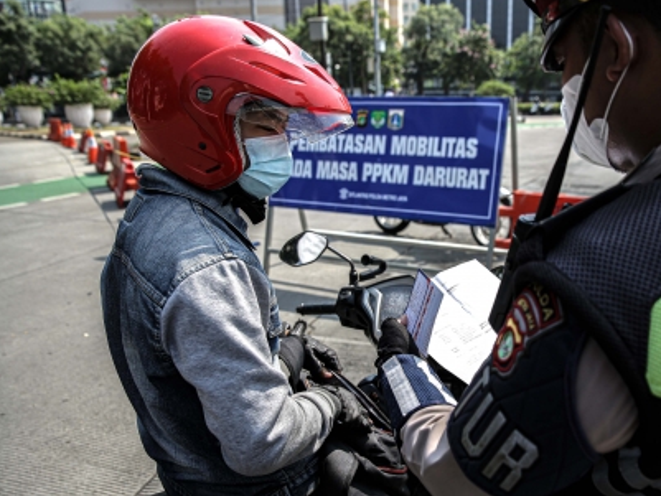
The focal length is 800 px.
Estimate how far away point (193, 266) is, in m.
1.090
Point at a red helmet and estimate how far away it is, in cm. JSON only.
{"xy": [216, 89], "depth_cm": 123.5}
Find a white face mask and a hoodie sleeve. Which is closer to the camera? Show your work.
White face mask: at (597, 127), depth ≈ 94.8 cm
Hoodie sleeve: at (241, 369), depth ≈ 108.4 cm
Depths: 94.8 < 108.4
Answer: white face mask
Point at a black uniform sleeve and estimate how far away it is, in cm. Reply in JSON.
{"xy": [525, 406], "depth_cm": 81.8}
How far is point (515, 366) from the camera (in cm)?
82.6
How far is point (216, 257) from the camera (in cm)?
110.9
